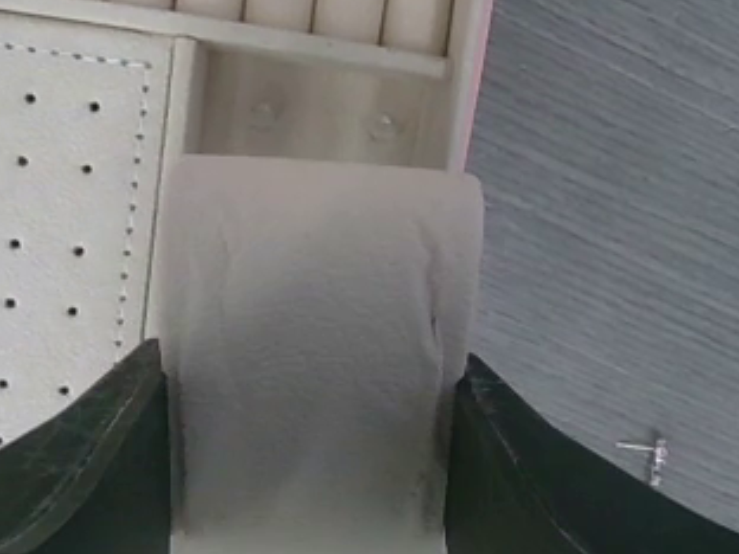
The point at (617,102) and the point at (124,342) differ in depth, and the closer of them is the point at (124,342).
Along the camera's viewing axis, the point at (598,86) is 25.8 cm out.
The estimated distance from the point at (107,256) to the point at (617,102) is 15.0 cm.
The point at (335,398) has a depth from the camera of 12.5 cm.
